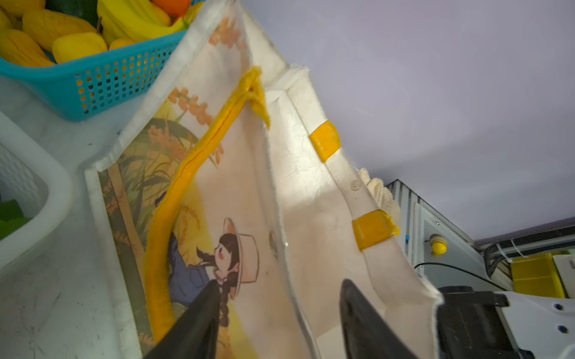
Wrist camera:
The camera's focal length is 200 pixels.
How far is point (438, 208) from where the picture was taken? 54.2 centimeters
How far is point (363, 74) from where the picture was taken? 41.7 centimeters
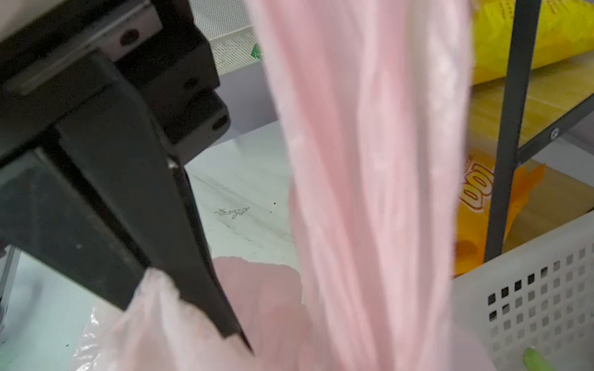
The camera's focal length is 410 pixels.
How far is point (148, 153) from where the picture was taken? 9.9 centimeters
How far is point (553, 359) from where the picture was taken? 30.6 centimeters
